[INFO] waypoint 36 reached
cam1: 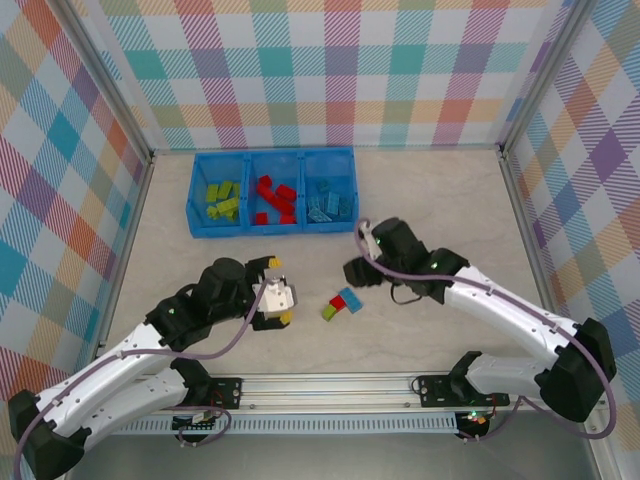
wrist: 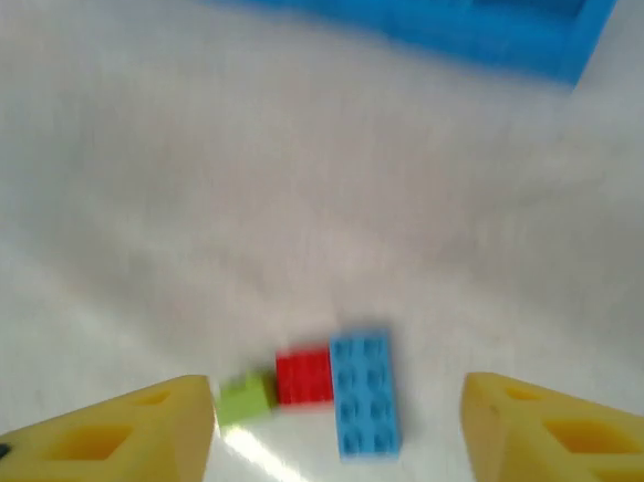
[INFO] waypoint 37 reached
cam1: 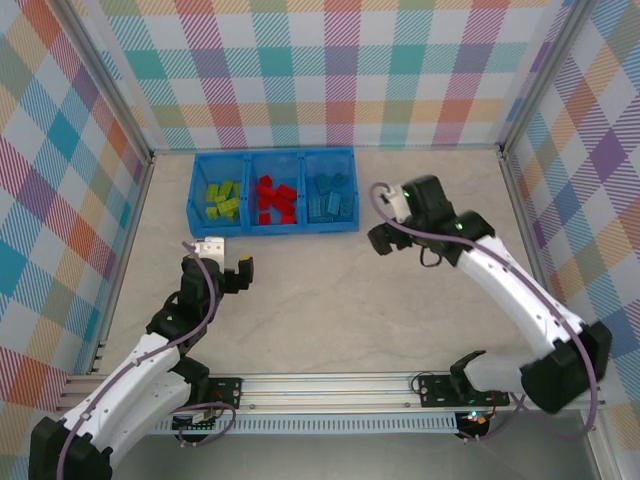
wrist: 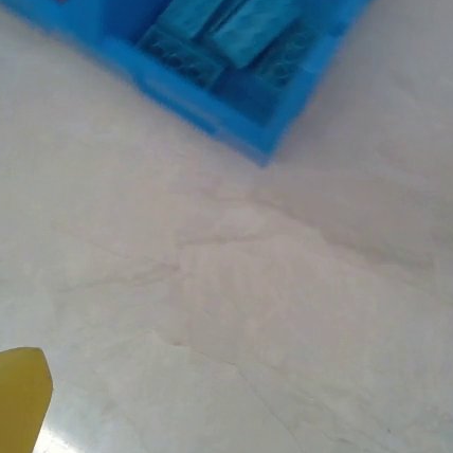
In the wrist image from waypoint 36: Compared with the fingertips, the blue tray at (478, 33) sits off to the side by 7.6 cm to the right.
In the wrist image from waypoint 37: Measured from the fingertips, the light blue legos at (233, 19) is 27.5 cm away.
